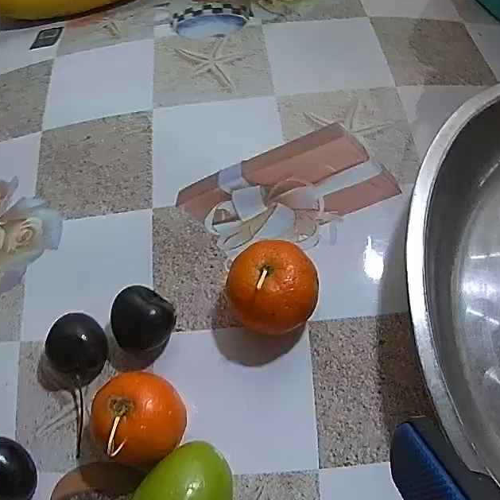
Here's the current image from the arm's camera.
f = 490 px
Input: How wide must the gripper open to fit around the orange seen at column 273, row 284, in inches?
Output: Best guess: 1.4 inches.
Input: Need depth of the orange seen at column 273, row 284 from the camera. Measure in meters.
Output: 0.177 meters, roughly.
